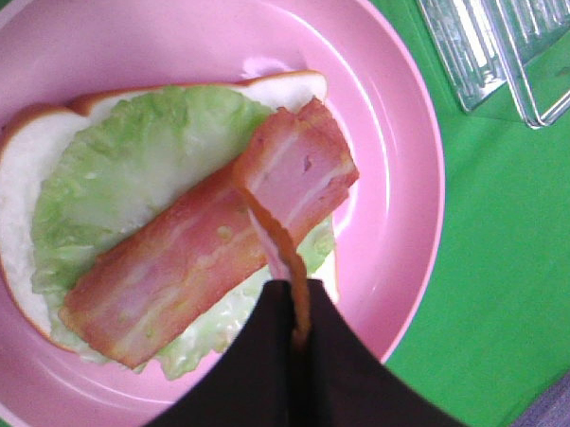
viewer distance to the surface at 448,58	25.5 cm.
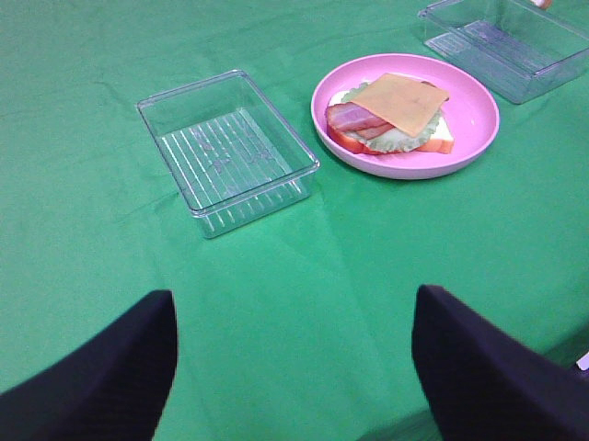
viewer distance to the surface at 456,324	9.5 cm.
